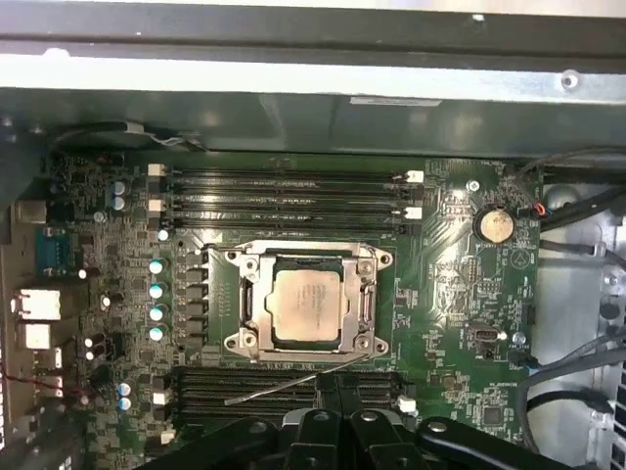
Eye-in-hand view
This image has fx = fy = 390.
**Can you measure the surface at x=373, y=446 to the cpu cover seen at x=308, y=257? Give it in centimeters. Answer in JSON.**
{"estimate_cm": 14.7}

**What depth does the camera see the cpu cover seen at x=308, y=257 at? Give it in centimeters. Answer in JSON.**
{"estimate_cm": 23.6}

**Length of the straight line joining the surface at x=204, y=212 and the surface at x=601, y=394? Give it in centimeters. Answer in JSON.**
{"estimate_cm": 28.6}

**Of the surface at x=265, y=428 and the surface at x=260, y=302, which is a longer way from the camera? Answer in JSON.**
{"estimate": "surface at x=260, y=302"}

